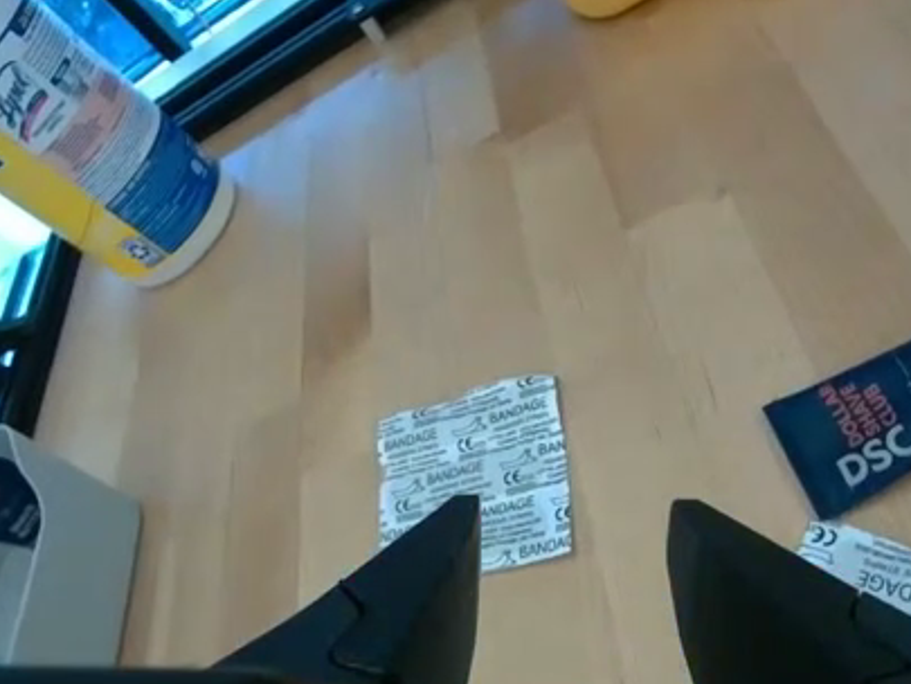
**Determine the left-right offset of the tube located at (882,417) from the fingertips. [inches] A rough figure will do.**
right by 4 inches

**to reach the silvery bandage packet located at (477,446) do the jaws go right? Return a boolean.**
false

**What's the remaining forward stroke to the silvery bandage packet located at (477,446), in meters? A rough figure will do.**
0.19 meters

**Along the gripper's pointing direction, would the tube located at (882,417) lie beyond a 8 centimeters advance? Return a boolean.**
true

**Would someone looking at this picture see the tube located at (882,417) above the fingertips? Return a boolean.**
true

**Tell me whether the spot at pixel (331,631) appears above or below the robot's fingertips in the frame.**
below

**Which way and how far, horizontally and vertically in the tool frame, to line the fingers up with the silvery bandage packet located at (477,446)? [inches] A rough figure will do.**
left by 1 inch / down by 3 inches

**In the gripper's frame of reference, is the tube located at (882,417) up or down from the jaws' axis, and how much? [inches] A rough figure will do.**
down by 1 inch

